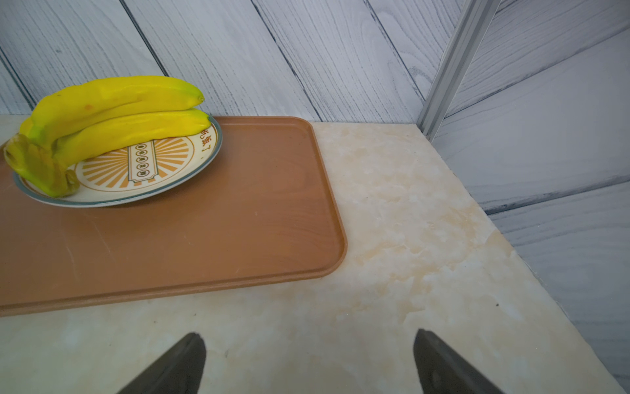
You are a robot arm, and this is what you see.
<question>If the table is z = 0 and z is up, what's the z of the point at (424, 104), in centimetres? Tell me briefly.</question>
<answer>It's 3.4 cm up.</answer>
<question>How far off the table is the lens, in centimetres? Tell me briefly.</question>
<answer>The camera is at 18.2 cm.</answer>
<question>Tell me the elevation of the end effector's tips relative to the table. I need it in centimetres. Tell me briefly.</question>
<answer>The tips are 7.9 cm up.</answer>
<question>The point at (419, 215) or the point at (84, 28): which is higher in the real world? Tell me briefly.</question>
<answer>It's the point at (84, 28).</answer>
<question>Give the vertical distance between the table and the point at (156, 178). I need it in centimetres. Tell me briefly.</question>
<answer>It's 1.9 cm up.</answer>
